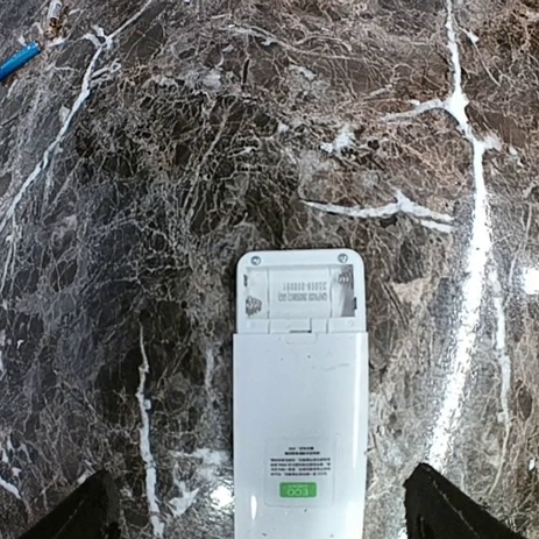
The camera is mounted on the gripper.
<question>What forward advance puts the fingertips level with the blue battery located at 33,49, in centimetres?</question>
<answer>Roughly 21.0 centimetres.</answer>
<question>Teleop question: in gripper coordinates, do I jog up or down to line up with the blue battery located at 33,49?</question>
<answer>Up.</answer>
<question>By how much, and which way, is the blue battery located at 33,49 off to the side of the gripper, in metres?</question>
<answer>0.164 metres left.</answer>
